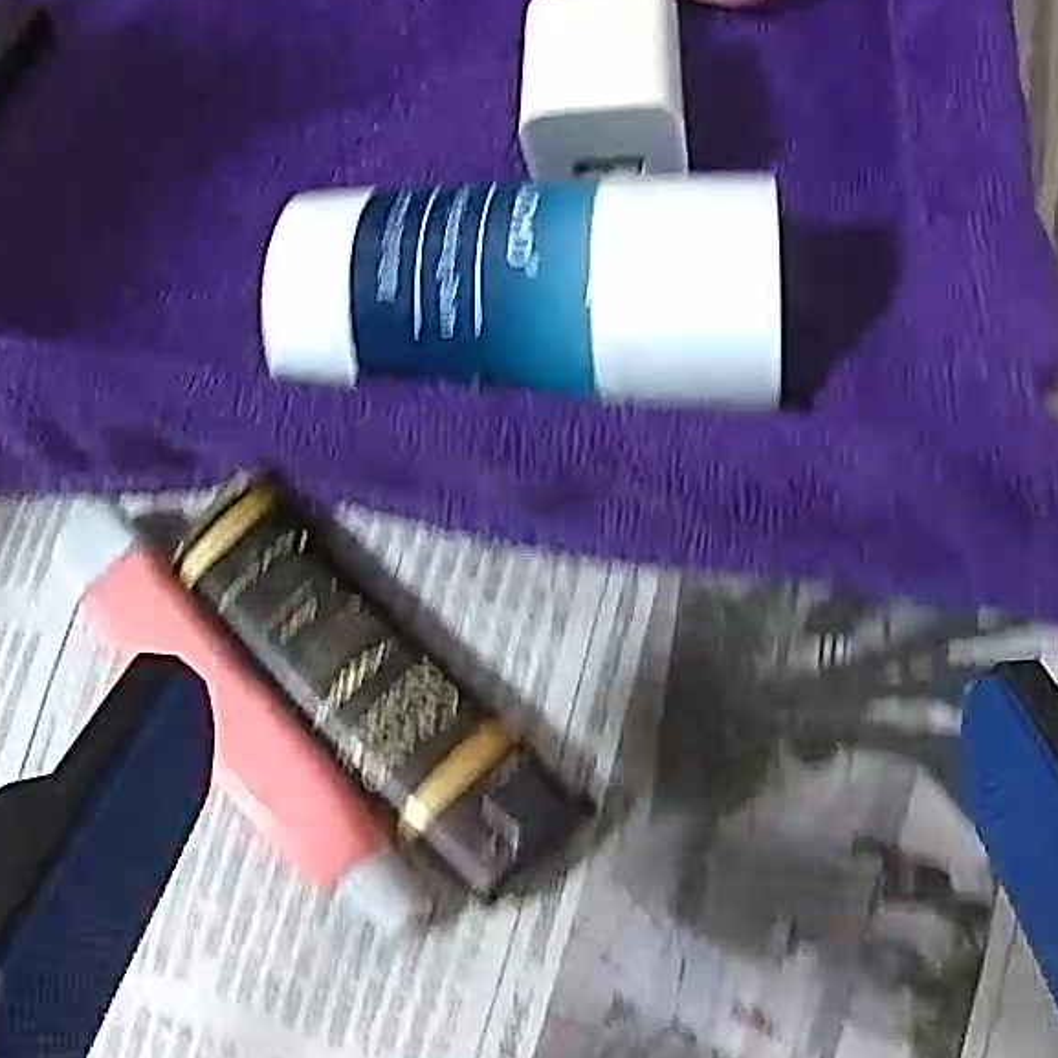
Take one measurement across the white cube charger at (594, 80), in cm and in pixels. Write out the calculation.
True size: about 2.6 cm
Endpoints: (522, 84), (681, 76)
Apparent size = sqrt((681 - 522)^2 + (84 - 76)^2) = 159 px
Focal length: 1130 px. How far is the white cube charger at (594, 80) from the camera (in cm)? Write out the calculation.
Depth = focal length * true size / apparent size = 1130 * 2.6 / 159 = 18.5 cm
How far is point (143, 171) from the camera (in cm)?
21.9
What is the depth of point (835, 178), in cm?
19.4
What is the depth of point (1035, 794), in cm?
9.3
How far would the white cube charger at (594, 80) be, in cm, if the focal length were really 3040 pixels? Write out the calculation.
Depth = focal length * true size / apparent size = 3040 * 2.6 / 159 = 49.7 cm
